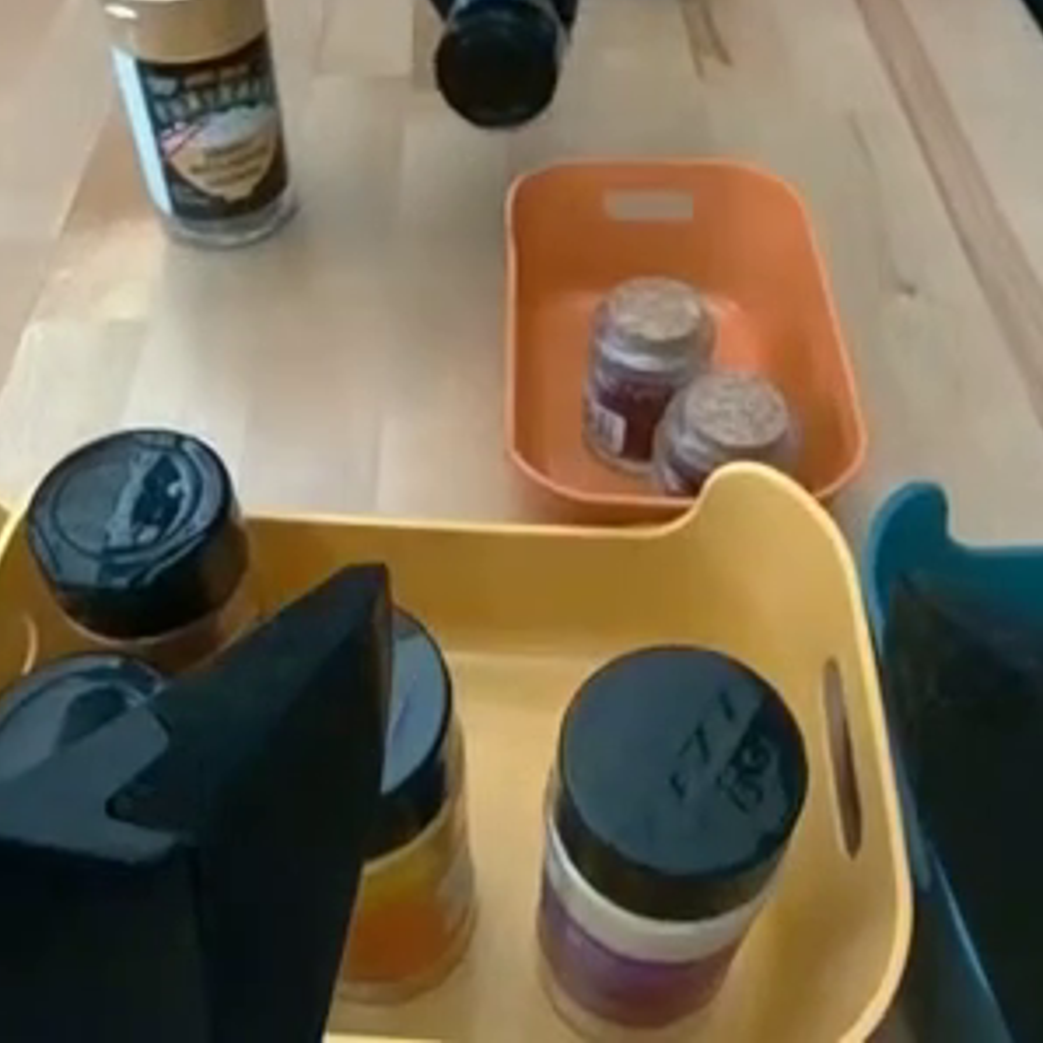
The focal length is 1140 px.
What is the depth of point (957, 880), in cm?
8.9
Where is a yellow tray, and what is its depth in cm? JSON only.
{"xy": [540, 600], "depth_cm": 32.5}
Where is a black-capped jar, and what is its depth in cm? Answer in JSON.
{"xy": [134, 505], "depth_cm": 24.3}
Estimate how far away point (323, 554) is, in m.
0.314
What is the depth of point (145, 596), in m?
0.233
